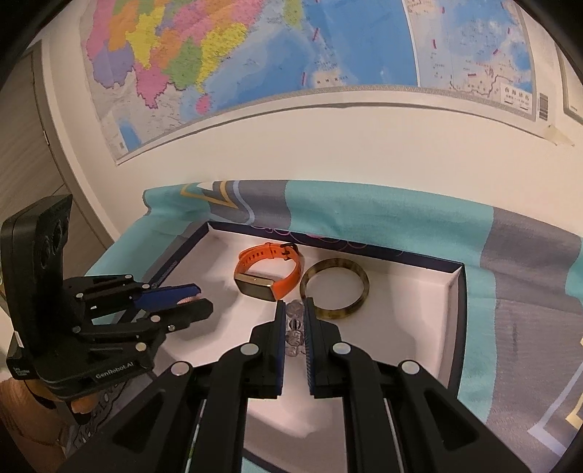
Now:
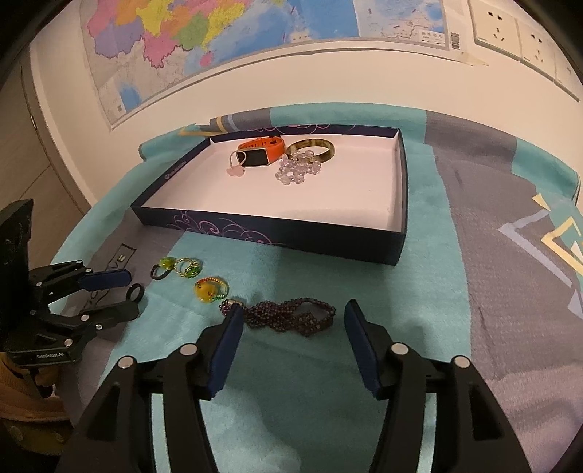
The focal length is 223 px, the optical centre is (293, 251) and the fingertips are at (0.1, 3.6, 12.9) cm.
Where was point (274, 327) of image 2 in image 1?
out of view
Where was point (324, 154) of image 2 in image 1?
[354, 304]
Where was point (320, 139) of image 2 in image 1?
[351, 261]
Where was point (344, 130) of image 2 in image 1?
[387, 256]
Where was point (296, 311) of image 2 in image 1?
out of view
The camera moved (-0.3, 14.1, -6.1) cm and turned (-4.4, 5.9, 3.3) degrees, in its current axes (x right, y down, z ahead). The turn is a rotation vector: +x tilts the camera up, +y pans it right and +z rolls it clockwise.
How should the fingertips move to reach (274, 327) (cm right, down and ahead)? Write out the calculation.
Match in image 1: out of view, so can't triangulate
Estimated depth ~ 13.1 cm
Right of the camera ~ -1.1 cm
Down from the camera ~ 4.7 cm
From the fingertips = (right, down, depth) - fingertips = (-1.1, 4.7, 13.1) - (0.1, 3.6, 12.9) = (-1.2, 1.1, 0.2) cm
Between the fingers? maybe
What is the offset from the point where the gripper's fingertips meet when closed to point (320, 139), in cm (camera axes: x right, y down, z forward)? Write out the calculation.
Match in image 1: (351, 261)
Lens distortion: too large to triangulate
Estimated depth ~ 26.9 cm
Right of the camera ~ 3.7 cm
Down from the camera ~ -15.0 cm
From the fingertips = (right, down, depth) - fingertips = (3.7, -15.0, 26.9) - (0.1, 3.6, 12.9) = (3.6, -18.6, 14.0) cm
Between the fingers? no
